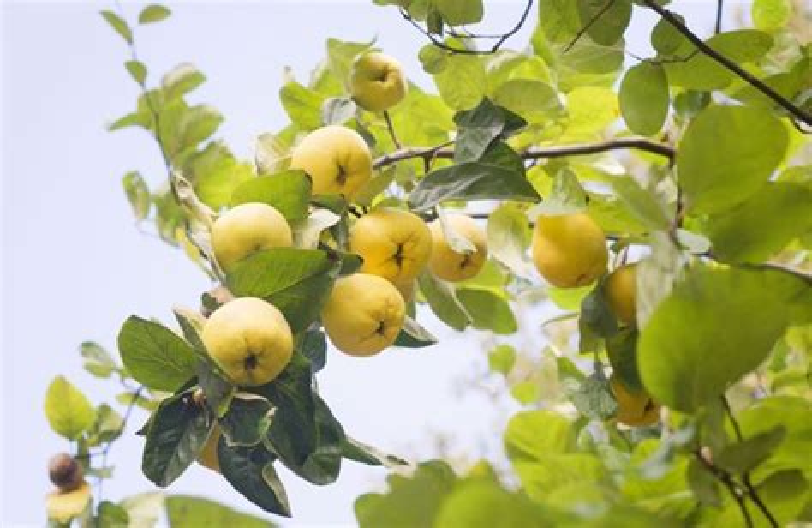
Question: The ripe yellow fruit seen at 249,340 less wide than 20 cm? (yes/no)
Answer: yes

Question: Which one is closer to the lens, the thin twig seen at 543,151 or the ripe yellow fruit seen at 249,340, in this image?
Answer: I'd say the ripe yellow fruit.

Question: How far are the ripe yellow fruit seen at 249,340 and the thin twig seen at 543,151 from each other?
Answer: Just about 50.6 cm.

